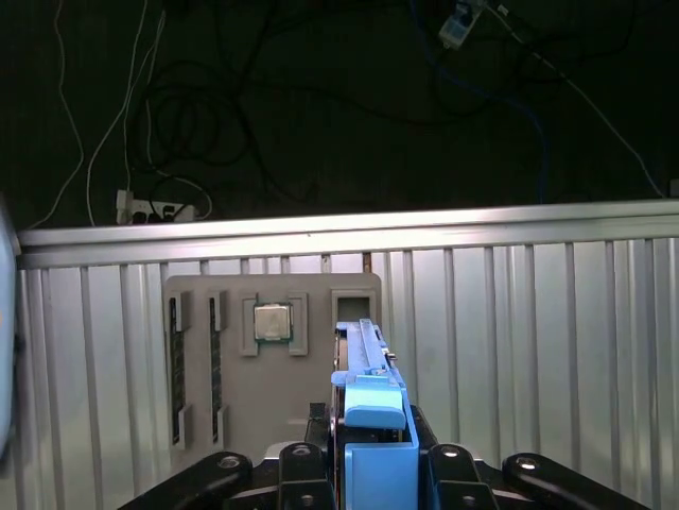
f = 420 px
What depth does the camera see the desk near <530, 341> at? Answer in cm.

41.4

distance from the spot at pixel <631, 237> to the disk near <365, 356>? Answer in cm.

36.4

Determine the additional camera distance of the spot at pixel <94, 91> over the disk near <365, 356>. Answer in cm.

106.7

